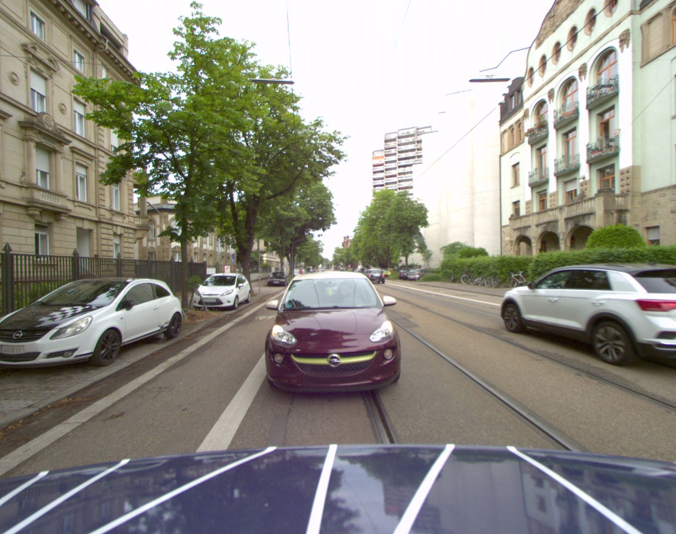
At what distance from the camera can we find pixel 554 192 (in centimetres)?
2580

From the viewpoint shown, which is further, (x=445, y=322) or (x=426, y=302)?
(x=426, y=302)

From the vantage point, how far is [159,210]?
118 ft

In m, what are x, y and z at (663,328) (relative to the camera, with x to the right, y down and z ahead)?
(4.02, 0.76, 4.32)

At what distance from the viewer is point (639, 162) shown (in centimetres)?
1919

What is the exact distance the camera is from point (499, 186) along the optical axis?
130 feet

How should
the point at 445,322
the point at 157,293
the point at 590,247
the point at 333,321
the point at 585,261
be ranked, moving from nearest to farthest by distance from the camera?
the point at 333,321 < the point at 157,293 < the point at 445,322 < the point at 585,261 < the point at 590,247

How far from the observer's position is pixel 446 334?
8.41 m

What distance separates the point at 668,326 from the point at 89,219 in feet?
84.3

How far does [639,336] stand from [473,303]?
35.9 feet

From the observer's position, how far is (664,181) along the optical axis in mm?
18061

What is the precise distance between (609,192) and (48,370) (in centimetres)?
2460

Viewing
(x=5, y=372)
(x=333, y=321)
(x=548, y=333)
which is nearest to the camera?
(x=333, y=321)

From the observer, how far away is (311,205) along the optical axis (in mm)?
50355

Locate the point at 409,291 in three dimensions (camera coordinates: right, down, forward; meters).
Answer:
(4.79, 1.64, 23.17)

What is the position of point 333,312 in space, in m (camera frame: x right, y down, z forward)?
(-0.07, 0.76, 5.74)

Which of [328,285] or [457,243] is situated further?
[457,243]

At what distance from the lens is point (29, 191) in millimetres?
16608

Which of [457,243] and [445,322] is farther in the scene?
[457,243]

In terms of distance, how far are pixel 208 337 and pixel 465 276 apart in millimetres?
23296

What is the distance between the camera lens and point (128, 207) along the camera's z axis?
2531cm

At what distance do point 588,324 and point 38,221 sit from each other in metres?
22.8

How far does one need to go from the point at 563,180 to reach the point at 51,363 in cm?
2940
